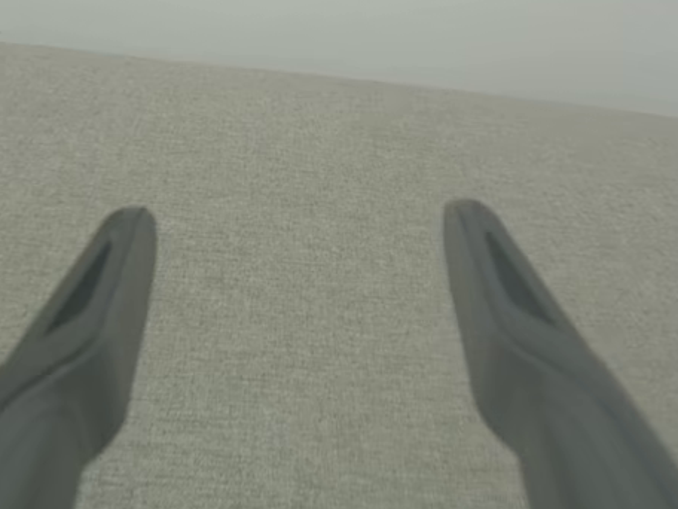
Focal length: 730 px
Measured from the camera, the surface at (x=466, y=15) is 24.9 inches away.
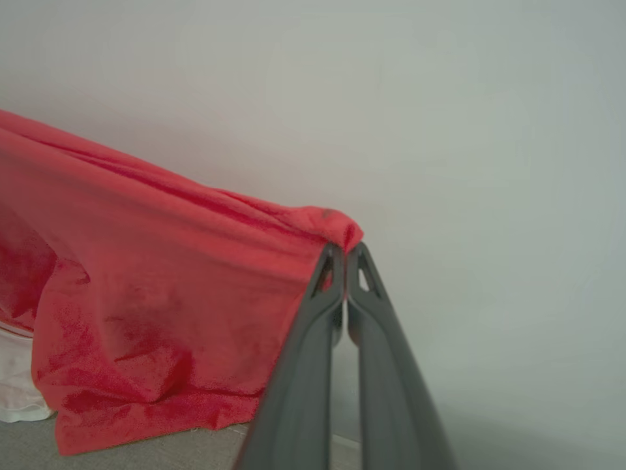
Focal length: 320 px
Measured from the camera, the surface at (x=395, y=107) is 7.8 inches away.
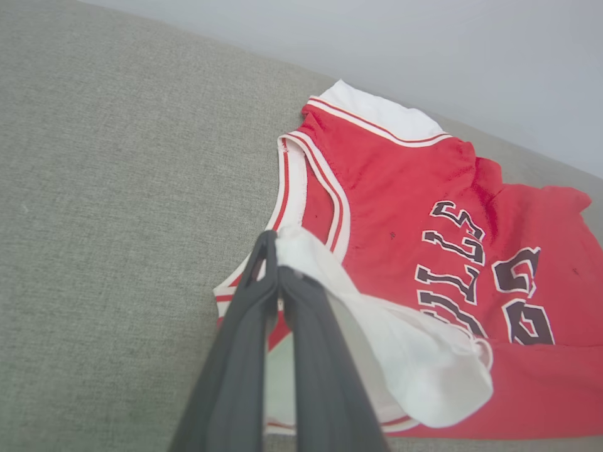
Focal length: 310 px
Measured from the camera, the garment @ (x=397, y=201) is 10.8 inches away.
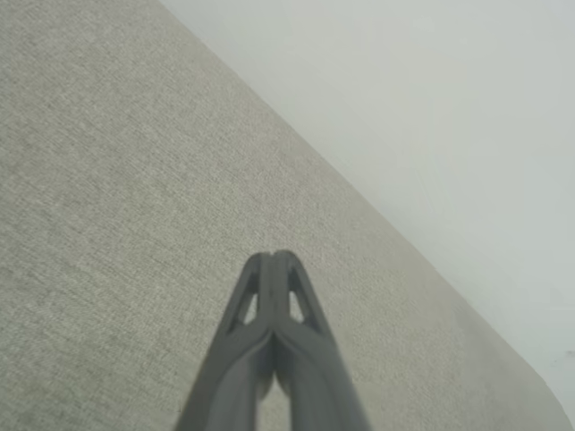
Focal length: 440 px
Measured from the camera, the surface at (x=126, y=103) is 10.7 inches away.
